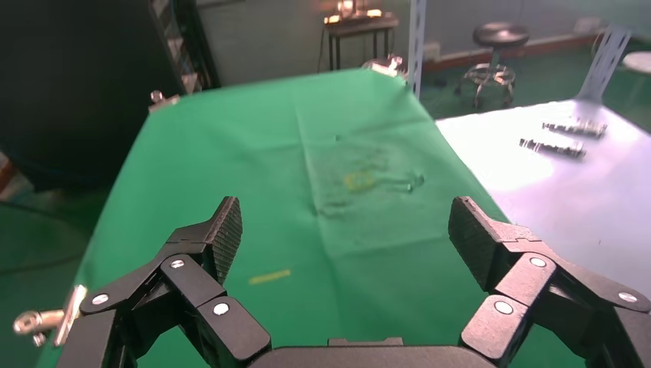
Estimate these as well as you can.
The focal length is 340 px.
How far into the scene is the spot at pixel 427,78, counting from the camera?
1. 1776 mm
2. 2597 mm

2. 2597 mm

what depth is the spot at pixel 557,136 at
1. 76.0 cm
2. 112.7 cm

1. 76.0 cm

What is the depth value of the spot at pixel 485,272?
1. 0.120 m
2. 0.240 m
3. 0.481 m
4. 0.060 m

1. 0.120 m

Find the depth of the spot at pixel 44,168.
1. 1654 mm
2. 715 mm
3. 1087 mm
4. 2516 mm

1. 1654 mm

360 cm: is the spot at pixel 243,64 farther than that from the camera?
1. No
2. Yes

1. No

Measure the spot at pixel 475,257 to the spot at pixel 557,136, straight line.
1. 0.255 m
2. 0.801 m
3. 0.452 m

2. 0.801 m

